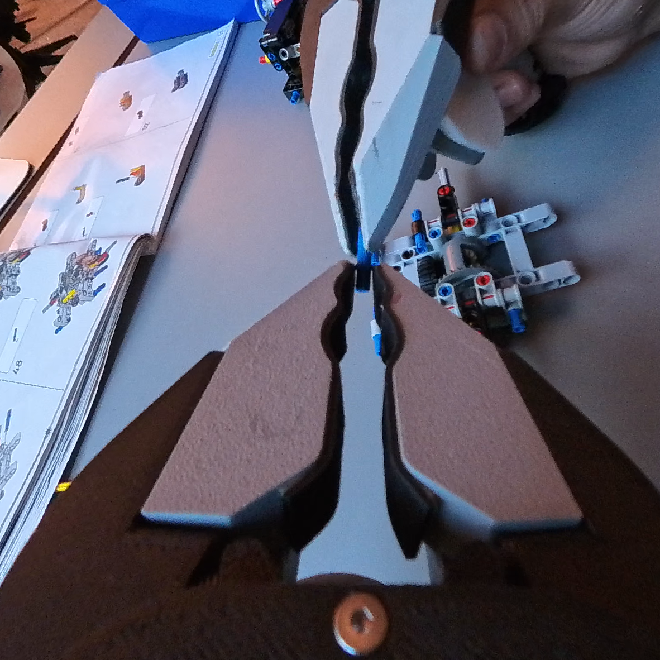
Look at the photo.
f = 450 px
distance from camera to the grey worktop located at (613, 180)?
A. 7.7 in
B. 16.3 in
A
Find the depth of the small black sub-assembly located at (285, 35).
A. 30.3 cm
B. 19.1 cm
A
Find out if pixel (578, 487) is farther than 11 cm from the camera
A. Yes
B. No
B
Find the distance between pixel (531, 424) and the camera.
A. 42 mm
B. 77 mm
B
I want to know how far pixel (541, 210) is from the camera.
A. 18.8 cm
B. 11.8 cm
A
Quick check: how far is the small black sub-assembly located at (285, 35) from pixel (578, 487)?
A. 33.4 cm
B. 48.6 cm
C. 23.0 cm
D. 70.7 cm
A
